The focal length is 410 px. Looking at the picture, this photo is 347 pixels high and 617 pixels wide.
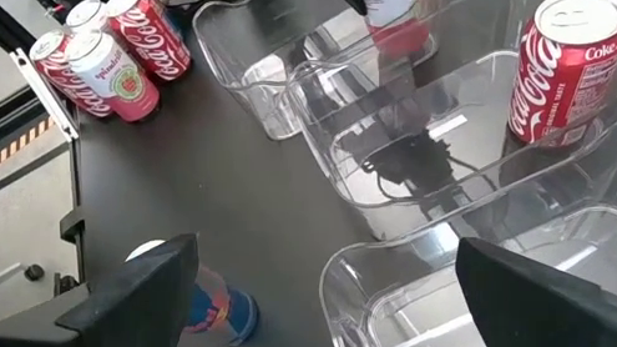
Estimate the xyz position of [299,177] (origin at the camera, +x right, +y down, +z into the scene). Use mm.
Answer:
(-10, 5, 443)

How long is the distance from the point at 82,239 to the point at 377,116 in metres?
0.39

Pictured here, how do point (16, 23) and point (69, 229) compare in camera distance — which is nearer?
point (69, 229)

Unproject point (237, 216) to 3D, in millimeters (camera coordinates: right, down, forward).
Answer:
(-78, 47, 443)

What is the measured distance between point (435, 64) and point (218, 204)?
0.29 m

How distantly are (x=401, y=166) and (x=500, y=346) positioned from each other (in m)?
0.33

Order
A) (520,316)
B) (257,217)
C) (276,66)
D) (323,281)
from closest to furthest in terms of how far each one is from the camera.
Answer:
(520,316)
(323,281)
(257,217)
(276,66)

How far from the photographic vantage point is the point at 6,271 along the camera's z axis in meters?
1.57

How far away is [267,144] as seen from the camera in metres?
0.48

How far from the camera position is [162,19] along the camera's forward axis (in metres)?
0.54

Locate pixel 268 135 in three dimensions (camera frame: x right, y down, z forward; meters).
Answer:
(-0.048, -0.045, 0.482)

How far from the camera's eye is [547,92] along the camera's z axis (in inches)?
12.34

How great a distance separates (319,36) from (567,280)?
0.51 metres

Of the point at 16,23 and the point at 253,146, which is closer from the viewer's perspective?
the point at 253,146

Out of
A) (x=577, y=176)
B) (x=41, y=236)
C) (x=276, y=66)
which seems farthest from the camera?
(x=41, y=236)

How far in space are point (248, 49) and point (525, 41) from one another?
1.158 feet

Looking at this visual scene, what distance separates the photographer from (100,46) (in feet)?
1.60

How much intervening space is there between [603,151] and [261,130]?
0.34 metres

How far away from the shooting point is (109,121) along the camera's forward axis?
0.60 meters

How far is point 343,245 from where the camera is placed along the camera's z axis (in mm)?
389

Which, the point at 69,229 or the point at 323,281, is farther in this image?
the point at 69,229

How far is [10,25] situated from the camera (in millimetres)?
562

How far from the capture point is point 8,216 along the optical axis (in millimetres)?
1851
